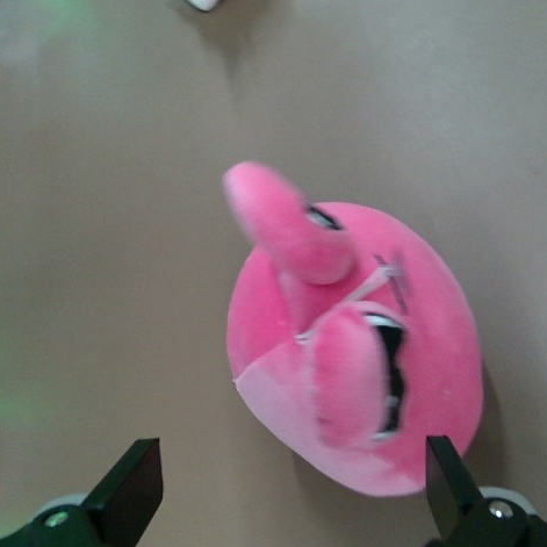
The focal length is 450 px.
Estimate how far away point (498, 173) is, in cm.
34.4
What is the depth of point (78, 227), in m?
0.545
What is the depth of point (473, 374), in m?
0.255
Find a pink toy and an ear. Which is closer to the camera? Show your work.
Pink toy: at (355, 354), depth ≈ 16.3 cm
Ear: at (309, 244), depth ≈ 18.4 cm
Compare the depths: 16.3 < 18.4
Answer: pink toy
